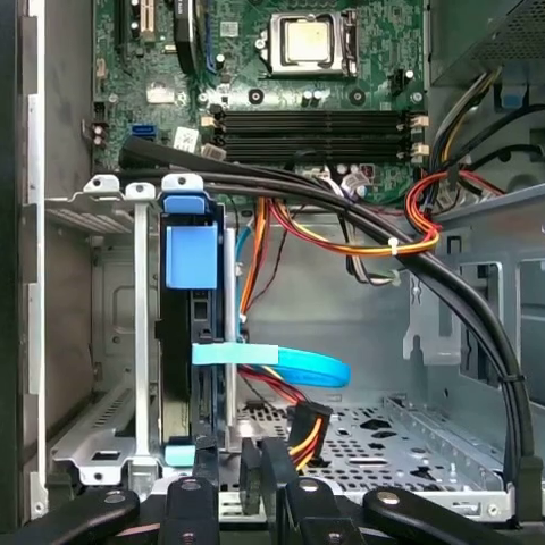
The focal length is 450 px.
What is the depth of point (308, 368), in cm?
18.2
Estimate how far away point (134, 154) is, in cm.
27.1
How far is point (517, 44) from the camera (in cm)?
28.0
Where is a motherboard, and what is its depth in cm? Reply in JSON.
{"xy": [309, 84], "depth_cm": 32.9}
